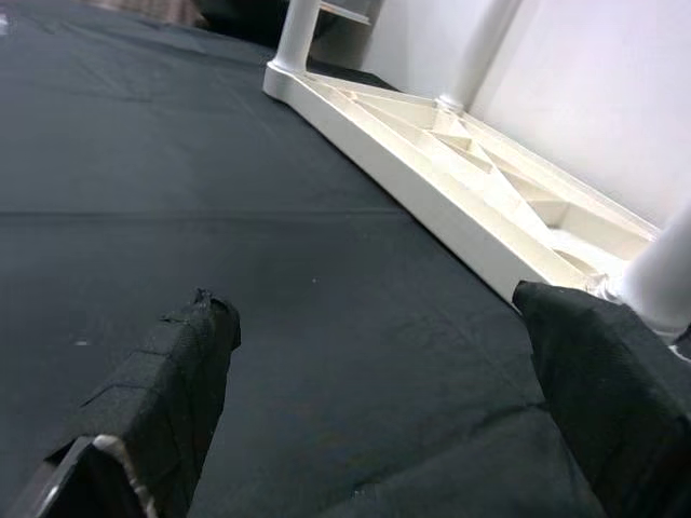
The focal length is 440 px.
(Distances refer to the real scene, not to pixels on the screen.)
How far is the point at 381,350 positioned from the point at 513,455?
85mm

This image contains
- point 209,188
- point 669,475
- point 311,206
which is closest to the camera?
point 669,475

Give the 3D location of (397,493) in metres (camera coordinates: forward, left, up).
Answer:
(0.180, -0.019, -0.098)

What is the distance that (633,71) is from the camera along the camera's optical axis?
0.607 metres

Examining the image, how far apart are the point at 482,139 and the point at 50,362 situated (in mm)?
670

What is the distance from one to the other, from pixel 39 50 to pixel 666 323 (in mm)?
585

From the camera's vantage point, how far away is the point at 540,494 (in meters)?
0.204

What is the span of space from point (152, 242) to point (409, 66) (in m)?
0.793

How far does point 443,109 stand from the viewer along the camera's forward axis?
0.766 metres

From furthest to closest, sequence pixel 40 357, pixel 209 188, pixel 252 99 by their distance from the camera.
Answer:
pixel 252 99 > pixel 209 188 > pixel 40 357

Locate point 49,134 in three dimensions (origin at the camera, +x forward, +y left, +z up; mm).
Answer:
(315, 220, 88)

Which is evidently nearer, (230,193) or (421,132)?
(230,193)

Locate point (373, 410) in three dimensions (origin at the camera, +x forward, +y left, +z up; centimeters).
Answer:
(21.3, -1.0, -7.5)

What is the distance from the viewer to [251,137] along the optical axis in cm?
44.3

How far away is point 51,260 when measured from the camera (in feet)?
0.718

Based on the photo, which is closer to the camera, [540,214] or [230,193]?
[230,193]

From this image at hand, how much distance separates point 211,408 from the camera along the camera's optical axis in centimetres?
8.6

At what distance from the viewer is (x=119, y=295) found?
8.52 inches

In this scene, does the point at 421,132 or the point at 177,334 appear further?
the point at 421,132

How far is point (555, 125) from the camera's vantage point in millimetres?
691

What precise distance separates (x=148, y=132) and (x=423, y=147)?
31.9cm

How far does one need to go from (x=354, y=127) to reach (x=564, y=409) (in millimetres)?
431

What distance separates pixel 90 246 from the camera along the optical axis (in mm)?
236
